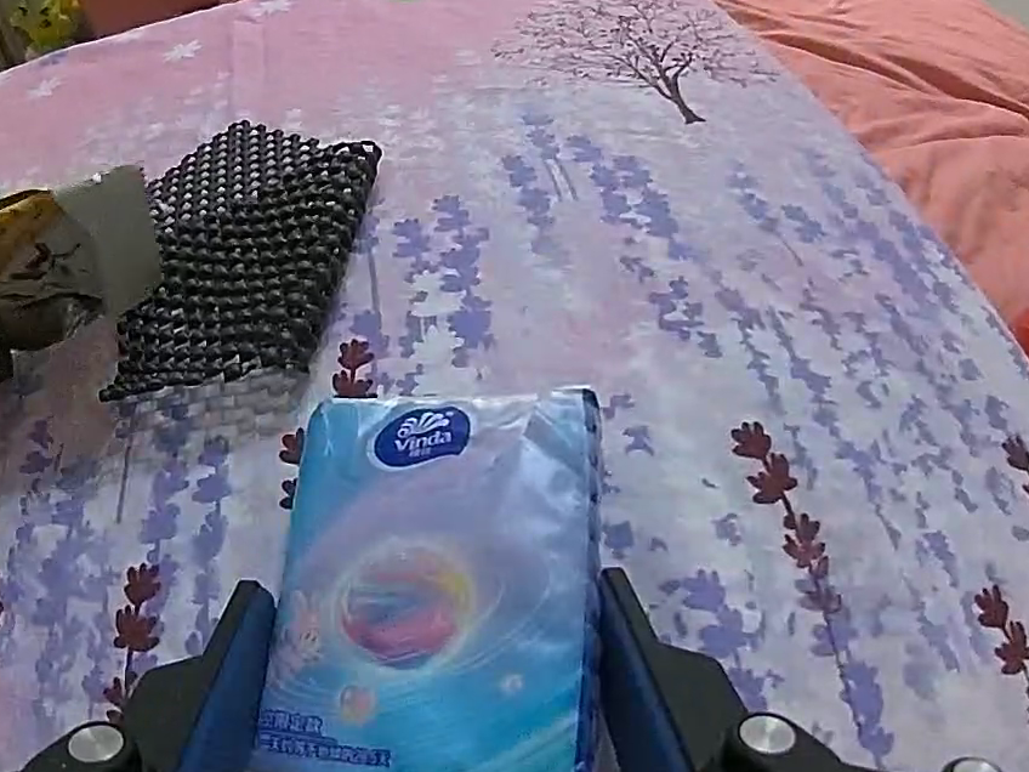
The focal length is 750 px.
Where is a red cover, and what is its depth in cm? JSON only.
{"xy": [1005, 145], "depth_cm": 64.3}
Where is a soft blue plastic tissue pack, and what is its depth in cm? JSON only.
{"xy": [432, 675], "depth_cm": 10.1}
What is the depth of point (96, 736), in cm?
7.4
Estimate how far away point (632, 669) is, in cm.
9.2
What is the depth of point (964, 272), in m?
0.173
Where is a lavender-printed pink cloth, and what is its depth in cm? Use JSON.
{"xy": [850, 500], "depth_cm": 13.5}
